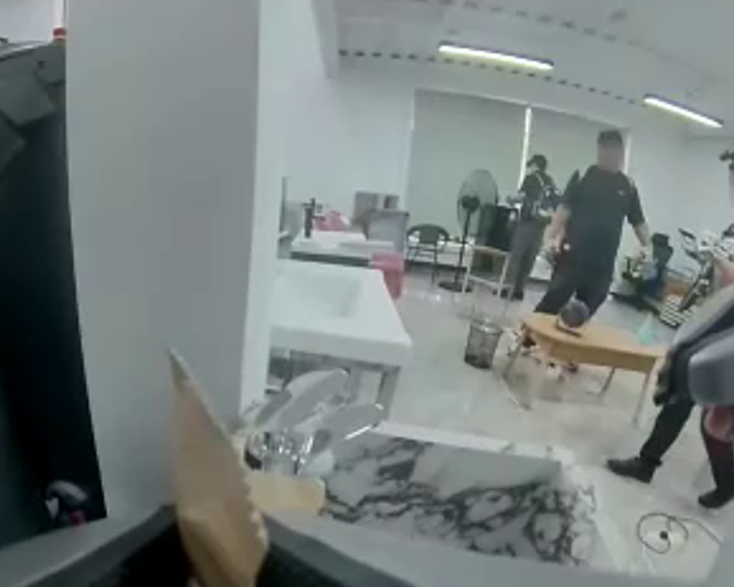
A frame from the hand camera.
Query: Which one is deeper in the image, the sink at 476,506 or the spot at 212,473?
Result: The sink at 476,506, by depth.
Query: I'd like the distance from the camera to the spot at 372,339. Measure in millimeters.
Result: 839 millimeters from the camera.
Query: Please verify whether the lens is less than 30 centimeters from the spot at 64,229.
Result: No.
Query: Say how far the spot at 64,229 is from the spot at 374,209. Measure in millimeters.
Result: Close to 5426 millimeters.
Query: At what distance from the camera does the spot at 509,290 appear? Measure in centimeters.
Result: Roughly 431.1 centimeters.
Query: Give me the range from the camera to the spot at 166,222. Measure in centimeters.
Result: Depth: 39.6 centimeters.
